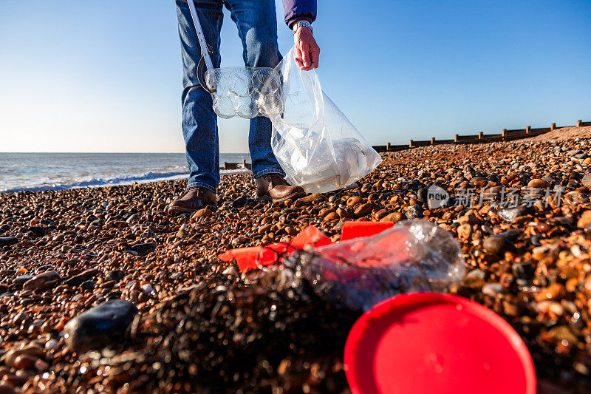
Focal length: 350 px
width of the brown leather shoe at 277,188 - 0.1 m
